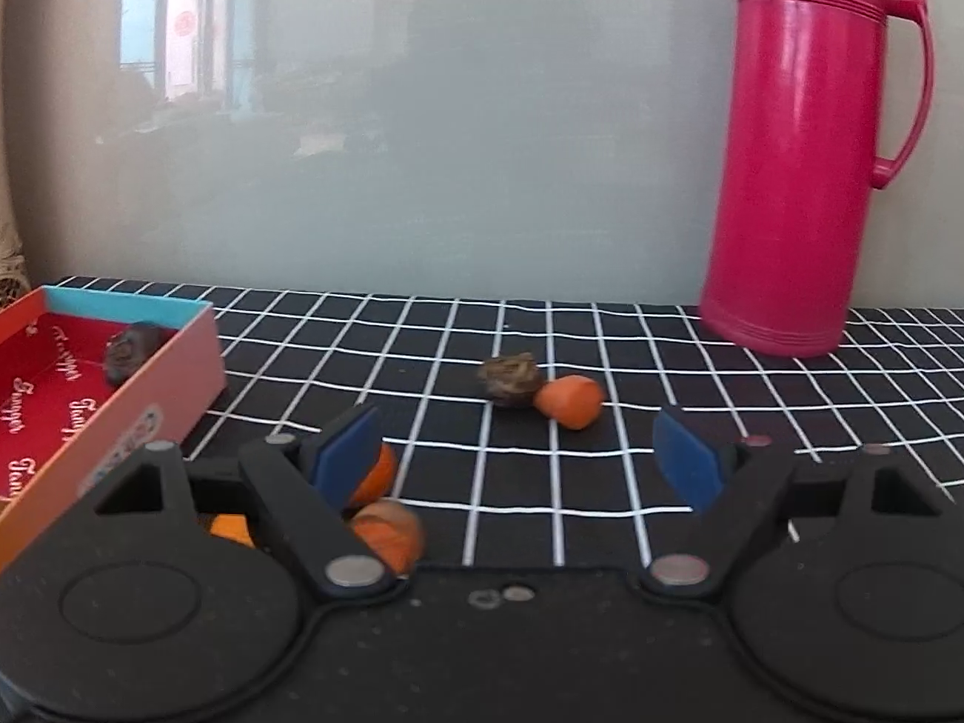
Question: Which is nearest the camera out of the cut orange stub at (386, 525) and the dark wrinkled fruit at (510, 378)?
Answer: the cut orange stub

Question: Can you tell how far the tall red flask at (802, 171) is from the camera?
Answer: 37.1 cm

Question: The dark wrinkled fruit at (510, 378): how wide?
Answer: 3.6 cm

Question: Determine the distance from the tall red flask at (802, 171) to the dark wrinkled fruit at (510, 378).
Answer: 26.3 cm

